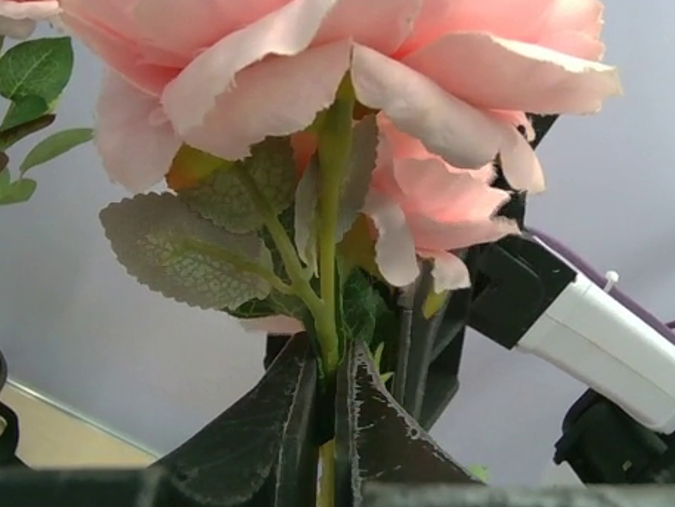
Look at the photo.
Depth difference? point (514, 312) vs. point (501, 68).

Point (514, 312) is farther by 9.4 inches.

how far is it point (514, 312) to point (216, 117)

Roughly 10.8 inches.

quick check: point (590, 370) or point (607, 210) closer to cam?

point (590, 370)

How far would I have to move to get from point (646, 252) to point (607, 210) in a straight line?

Approximately 3.1 inches.

